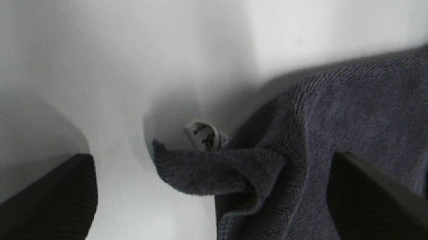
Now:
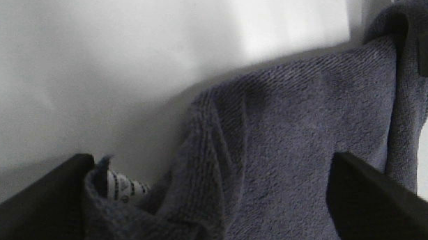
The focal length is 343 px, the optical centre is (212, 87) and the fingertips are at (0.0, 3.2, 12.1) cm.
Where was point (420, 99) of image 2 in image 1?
out of view
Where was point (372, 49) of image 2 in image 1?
out of view
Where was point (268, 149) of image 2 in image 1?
[349, 134]
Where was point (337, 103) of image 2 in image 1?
[404, 101]
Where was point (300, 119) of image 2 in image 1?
[375, 111]
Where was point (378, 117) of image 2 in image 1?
out of view
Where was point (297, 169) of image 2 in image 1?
[366, 154]
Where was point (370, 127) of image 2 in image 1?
[426, 124]
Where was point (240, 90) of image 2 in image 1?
[341, 79]
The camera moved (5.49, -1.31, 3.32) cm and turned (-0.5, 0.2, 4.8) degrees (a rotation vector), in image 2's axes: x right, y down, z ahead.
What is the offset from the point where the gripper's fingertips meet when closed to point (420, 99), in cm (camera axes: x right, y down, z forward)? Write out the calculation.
Match in image 1: out of view, so can't triangulate
Estimated depth ≈ 21.6 cm
Right of the camera = (x - centre x) × depth / focal length = (420 - 212) × 21.6 / 343 = 13.1 cm
Down from the camera = (y - centre y) × depth / focal length = (99 - 87) × 21.6 / 343 = 0.8 cm
Offset = (right, down, depth) - fingertips = (13.1, 0.8, 21.6) - (0.0, 3.2, 12.1) = (13.1, -2.4, 9.5) cm
If I closed now, would that point be between the fingertips? no
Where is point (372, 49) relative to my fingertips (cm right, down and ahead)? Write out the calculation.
Match in image 1: out of view, so can't triangulate
Estimated depth ≈ 20.0 cm
Right of the camera = (x - centre x) × depth / focal length = (372 - 212) × 20.0 / 343 = 9.3 cm
Down from the camera = (y - centre y) × depth / focal length = (49 - 87) × 20.0 / 343 = -2.2 cm
Offset = (right, down, depth) - fingertips = (9.3, -2.2, 20.0) - (0.0, 3.2, 12.1) = (9.3, -5.4, 7.9) cm
If I closed now, would that point be between the fingertips? no
